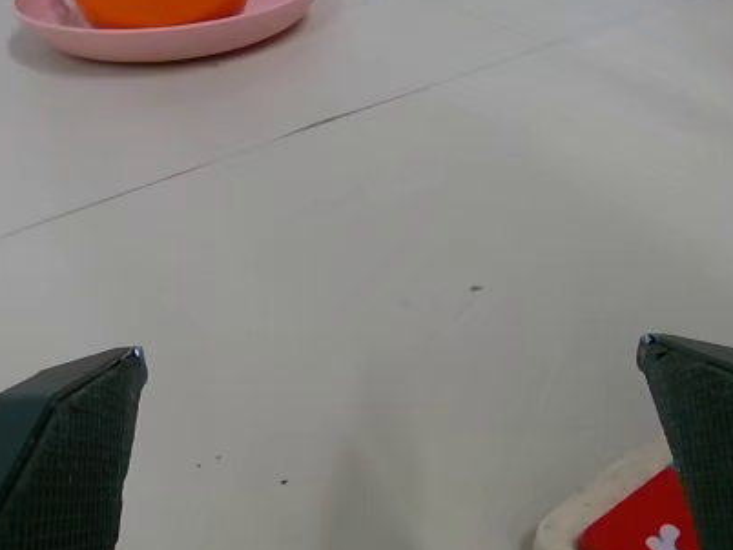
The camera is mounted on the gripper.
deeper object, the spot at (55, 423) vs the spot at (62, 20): the spot at (62, 20)
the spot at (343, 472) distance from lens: 17 cm
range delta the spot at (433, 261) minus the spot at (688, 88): -12 cm
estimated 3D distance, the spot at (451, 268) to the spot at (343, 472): 9 cm
